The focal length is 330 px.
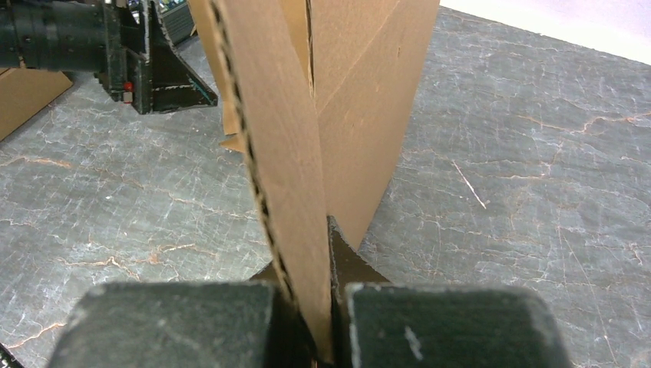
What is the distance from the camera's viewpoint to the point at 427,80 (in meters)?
0.464

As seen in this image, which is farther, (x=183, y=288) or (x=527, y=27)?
(x=527, y=27)

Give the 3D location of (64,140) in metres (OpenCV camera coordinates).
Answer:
(-0.347, -0.060, 0.439)

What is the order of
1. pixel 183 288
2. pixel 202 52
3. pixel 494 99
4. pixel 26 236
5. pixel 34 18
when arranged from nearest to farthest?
pixel 183 288, pixel 34 18, pixel 26 236, pixel 494 99, pixel 202 52

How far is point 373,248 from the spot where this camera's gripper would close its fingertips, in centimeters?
20.8

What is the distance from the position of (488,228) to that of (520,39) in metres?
0.331

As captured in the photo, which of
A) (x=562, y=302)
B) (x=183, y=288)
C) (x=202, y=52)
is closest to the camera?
(x=183, y=288)

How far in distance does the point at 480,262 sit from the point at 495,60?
0.313 meters

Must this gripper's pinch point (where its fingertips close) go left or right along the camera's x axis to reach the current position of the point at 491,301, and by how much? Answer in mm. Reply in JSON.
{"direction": "right", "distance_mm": 18}

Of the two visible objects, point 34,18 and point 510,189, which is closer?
point 34,18

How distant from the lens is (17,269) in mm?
351

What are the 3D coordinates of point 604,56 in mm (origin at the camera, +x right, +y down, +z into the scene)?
(405, -186, 474)

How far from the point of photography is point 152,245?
0.358 meters

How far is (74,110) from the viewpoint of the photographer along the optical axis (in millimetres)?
466

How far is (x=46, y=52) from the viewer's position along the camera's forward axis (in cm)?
26.1

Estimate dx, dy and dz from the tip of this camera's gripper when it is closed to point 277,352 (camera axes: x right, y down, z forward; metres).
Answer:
(-0.004, 0.005, -0.107)

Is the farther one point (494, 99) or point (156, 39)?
point (494, 99)

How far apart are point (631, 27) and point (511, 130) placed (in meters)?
0.255

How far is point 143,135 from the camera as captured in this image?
0.437m

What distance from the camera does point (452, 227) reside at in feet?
1.160

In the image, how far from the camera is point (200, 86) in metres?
0.338

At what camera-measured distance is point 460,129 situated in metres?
0.418

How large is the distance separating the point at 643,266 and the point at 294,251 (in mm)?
420

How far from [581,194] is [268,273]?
41.3 cm

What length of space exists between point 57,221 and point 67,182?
0.053 m

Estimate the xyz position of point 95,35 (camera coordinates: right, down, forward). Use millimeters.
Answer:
(-190, -125, 273)

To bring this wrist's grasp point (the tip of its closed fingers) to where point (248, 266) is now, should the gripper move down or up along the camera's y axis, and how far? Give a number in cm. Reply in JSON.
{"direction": "down", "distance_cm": 6.7}
